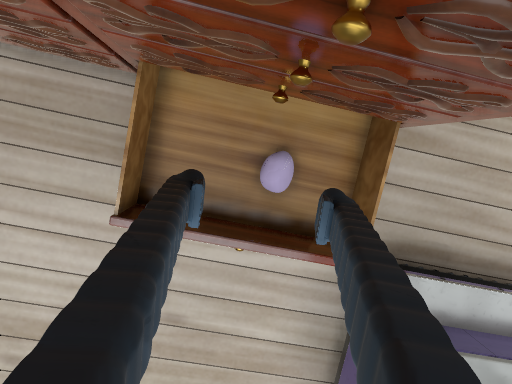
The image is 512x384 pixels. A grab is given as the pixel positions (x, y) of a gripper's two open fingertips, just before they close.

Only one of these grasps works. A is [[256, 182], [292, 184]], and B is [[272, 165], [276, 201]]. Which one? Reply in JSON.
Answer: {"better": "A", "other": "finger_hits_object"}

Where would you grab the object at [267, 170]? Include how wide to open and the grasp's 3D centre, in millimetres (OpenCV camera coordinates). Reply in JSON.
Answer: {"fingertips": [[257, 163], [295, 177]], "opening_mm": 89, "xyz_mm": [44, -45, 696]}

